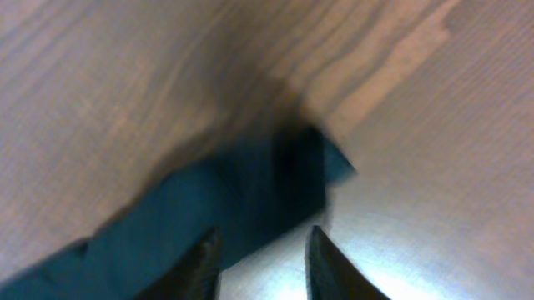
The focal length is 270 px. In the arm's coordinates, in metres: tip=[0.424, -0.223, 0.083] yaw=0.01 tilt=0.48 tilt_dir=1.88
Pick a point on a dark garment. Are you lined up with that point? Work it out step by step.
Dark garment: pixel (249, 192)
Going straight down, the gripper lands at: (285, 203)
Gap right in the image: about -0.025 m
Gap up in the image: about 0.007 m
Image right, in the arm's axes = (cos(yaw), sin(yaw)) = (cos(0.01), sin(0.01)) = (1.000, 0.010)
Image up, in the arm's axes = (-sin(yaw), cos(yaw)) = (-0.010, 1.000)
Move = gap right * image right + gap up * image up = -0.025 * (1.000, 0.010) + 0.007 * (-0.010, 1.000) = (-0.025, 0.007) m
Target = tip + move = (0.424, -0.223) + (-0.025, 0.007) = (0.399, -0.216) m
Distance to move = sqrt((-0.025)^2 + 0.007^2) = 0.026 m
Lined up (within 0.02 m)? 0.026 >= 0.02, so no
